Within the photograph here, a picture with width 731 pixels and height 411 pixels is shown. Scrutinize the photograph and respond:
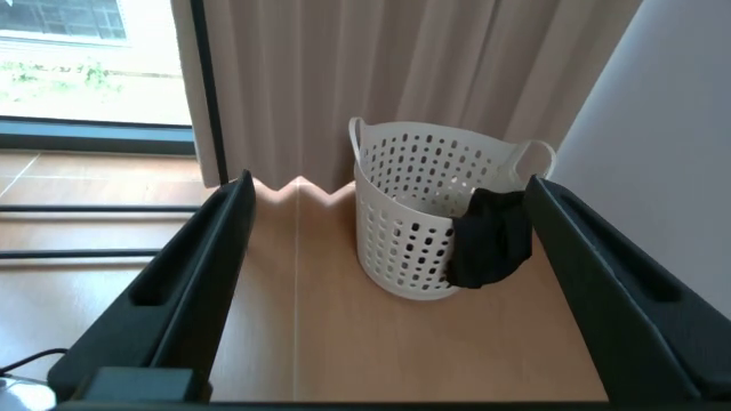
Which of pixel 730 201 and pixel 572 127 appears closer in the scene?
pixel 730 201

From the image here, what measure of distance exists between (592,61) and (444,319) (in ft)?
2.516

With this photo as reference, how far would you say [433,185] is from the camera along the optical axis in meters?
1.082

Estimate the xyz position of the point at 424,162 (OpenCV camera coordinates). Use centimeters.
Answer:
(17.3, -12.5, 106.1)

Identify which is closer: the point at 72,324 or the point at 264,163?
the point at 72,324

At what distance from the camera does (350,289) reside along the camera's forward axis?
87.0 cm

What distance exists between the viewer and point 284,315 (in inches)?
31.14

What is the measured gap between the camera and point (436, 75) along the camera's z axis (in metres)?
0.947

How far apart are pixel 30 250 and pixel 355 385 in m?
0.765

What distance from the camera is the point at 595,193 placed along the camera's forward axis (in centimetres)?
103.3

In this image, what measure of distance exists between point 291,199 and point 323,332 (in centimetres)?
45.4

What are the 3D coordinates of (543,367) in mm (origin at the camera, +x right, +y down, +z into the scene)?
(397, 358, 811)

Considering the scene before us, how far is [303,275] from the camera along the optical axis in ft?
2.916

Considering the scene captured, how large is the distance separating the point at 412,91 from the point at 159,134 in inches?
29.79

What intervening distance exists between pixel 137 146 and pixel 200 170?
0.195m

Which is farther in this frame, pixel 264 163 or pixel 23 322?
pixel 264 163

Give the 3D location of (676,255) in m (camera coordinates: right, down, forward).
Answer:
(0.698, 0.110, 0.812)

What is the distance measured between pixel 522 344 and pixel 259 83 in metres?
0.881

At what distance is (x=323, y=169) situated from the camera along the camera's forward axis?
1103 mm

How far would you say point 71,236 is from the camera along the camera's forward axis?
33.27 inches

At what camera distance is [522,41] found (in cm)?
91.0
